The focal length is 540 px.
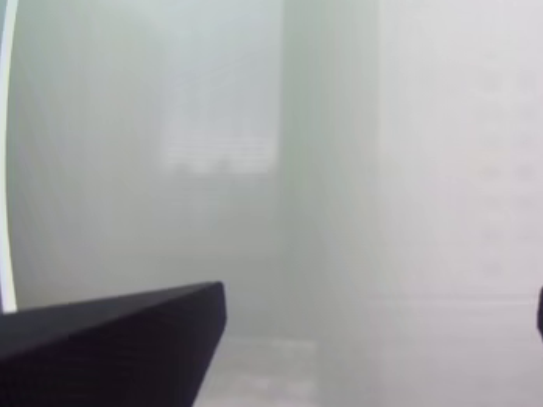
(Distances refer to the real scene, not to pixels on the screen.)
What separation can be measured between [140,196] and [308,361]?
323 millimetres

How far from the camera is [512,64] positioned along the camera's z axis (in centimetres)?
60.8

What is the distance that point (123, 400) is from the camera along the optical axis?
76 millimetres

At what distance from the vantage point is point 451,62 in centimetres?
62.7

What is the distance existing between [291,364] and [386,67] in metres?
0.415

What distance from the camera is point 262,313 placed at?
71.9cm

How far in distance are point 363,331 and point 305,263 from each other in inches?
4.66

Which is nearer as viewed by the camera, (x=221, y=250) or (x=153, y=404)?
(x=153, y=404)

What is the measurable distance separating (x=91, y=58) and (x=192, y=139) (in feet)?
0.698

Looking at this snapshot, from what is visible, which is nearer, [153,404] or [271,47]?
[153,404]

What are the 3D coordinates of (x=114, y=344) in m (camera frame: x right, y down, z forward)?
(-0.024, 0.021, 0.075)

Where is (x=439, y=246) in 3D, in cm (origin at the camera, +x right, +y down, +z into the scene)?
(21.0, 5.6, 65.3)

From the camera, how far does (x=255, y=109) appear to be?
2.275ft

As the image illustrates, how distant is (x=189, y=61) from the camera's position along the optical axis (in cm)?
71.4

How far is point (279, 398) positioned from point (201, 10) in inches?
21.54

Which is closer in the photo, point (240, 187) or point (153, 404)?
point (153, 404)

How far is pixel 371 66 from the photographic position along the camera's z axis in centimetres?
65.2

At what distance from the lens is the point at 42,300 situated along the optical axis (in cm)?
80.9

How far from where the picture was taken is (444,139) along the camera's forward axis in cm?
63.7

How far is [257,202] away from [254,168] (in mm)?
45

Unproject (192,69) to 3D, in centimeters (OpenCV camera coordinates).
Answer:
(-11.2, -18.0, 71.3)
